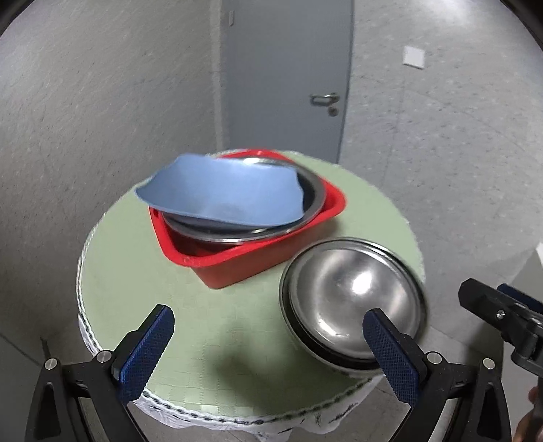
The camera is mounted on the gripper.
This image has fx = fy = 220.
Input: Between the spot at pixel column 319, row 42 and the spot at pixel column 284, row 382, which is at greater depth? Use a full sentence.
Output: Of the spot at pixel column 319, row 42 and the spot at pixel column 284, row 382, the one with the larger depth is the spot at pixel column 319, row 42.
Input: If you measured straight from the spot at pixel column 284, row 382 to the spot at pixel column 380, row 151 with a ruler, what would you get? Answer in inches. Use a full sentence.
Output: The actual distance between the spot at pixel column 284, row 382 and the spot at pixel column 380, row 151 is close to 38.4 inches.
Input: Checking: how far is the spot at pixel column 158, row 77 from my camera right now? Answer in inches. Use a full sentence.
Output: The distance between the lens and the spot at pixel column 158, row 77 is 34.4 inches.
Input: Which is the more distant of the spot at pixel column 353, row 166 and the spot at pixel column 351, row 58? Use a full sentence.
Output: Between the spot at pixel column 351, row 58 and the spot at pixel column 353, row 166, the one that lies farther from the camera is the spot at pixel column 353, row 166.
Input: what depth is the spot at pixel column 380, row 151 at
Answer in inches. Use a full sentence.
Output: From the viewpoint of this photo, the spot at pixel column 380, row 151 is 35.5 inches away.
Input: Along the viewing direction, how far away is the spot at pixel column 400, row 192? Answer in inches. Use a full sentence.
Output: The z-distance from the camera to the spot at pixel column 400, row 192 is 35.8 inches.
